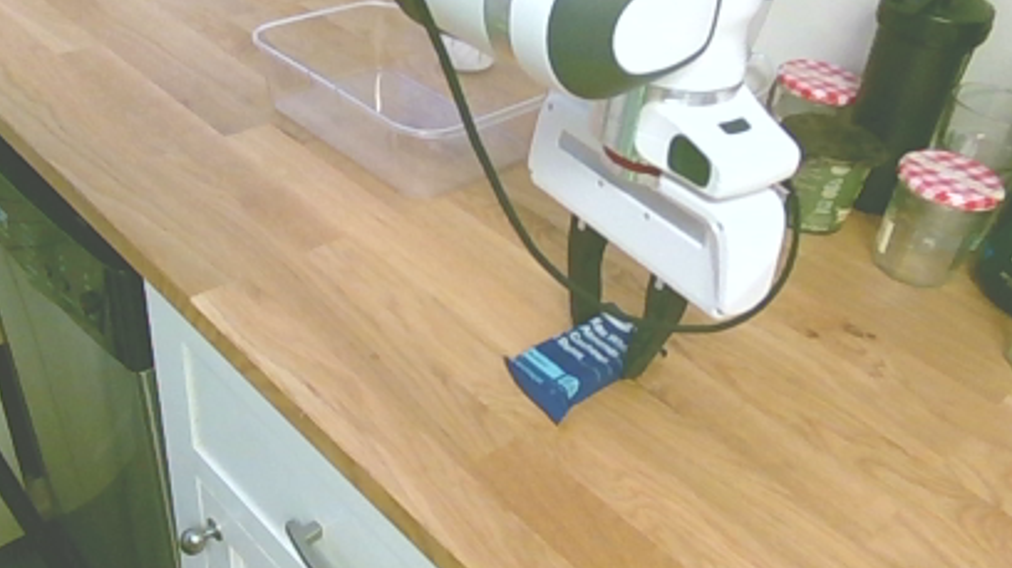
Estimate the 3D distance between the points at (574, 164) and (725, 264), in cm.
14.3
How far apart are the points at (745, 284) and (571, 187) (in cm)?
14.9
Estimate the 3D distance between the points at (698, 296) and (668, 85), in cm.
12.7
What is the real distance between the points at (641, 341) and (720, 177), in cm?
15.8
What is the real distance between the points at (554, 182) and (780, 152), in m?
0.173
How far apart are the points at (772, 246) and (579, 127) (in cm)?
15.2
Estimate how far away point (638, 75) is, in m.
0.470
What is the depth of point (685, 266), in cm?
57.9
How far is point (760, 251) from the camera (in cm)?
55.0
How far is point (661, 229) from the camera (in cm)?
58.9
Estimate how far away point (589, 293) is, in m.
0.697
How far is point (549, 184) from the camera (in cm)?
67.4
